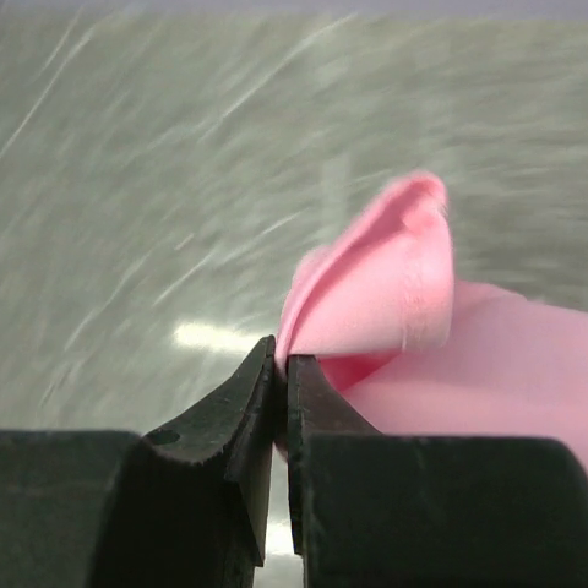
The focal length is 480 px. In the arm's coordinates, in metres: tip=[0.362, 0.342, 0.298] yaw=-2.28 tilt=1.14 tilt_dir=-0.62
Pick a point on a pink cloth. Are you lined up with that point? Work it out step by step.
Pink cloth: at (387, 275)
Where the gripper would land if lowered vertically: (361, 396)
Error right in the image ~ 0.033 m
Error up in the image ~ 0.027 m
Image right, in the arm's axes = (cos(yaw), sin(yaw)) = (cos(-2.28), sin(-2.28)) = (-0.651, -0.759)
Image up, in the arm's axes = (-sin(yaw), cos(yaw)) = (0.759, -0.651)
Move = error right * image right + error up * image up = 0.033 * (-0.651, -0.759) + 0.027 * (0.759, -0.651) = (-0.001, -0.043) m
New position = tip + move = (0.362, 0.342) + (-0.001, -0.043) = (0.361, 0.299) m
Distance to move = sqrt((-0.001)**2 + (-0.043)**2) = 0.043 m
Lined up (within 0.02 m)? 0.043 >= 0.02, so no
